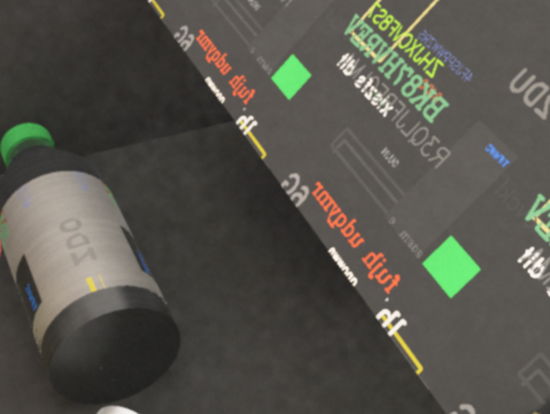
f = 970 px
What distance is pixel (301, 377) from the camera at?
Close to 487 mm.

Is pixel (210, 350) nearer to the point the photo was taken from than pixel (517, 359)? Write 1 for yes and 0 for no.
0

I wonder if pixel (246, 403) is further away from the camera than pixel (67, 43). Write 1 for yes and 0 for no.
0

